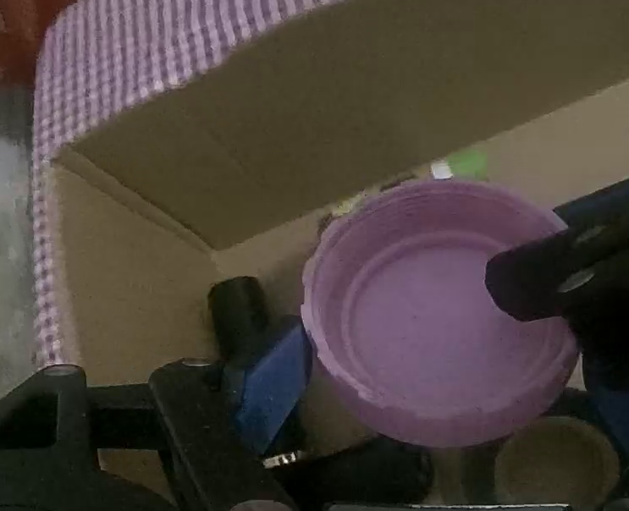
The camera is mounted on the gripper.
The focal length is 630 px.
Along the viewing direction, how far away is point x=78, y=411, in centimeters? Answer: About 9.0 centimeters.
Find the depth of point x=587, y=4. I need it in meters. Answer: About 0.189 meters.
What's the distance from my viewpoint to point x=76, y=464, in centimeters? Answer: About 7.6 centimeters.
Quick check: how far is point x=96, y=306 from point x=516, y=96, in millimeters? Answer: About 168 millimeters.
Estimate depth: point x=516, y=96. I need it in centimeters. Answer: About 23.1 centimeters.
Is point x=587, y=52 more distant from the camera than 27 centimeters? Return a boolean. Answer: False
